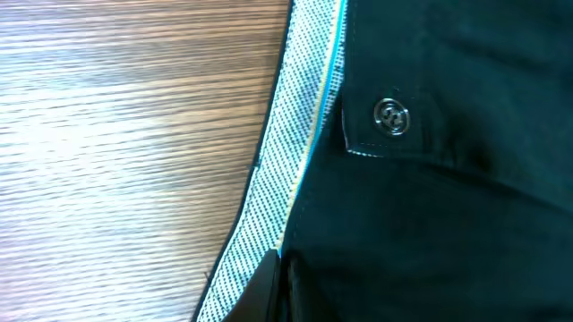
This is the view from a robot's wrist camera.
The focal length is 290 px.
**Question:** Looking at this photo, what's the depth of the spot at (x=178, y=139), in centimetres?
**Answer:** Approx. 11.5 centimetres.

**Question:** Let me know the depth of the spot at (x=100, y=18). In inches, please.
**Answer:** Approx. 4.3 inches.

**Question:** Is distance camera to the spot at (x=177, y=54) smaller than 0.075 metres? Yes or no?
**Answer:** No.

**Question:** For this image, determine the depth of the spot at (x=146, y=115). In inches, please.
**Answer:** Approx. 4.4 inches.

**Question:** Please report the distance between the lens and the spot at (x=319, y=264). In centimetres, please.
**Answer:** Approx. 12.0 centimetres.

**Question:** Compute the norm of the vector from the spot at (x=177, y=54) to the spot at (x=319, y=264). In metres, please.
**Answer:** Approx. 0.102 metres.

